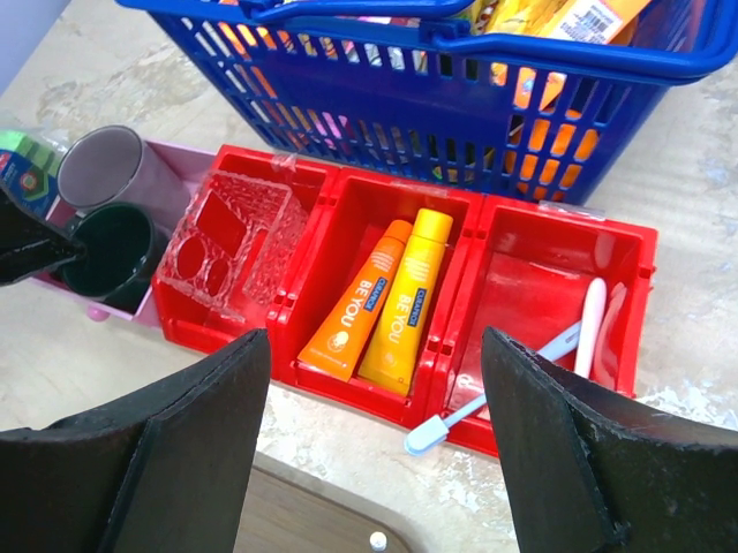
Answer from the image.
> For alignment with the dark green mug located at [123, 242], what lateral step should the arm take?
23.0 cm to the left
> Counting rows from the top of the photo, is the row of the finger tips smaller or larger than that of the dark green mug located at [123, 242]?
larger
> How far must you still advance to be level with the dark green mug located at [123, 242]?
20.9 cm
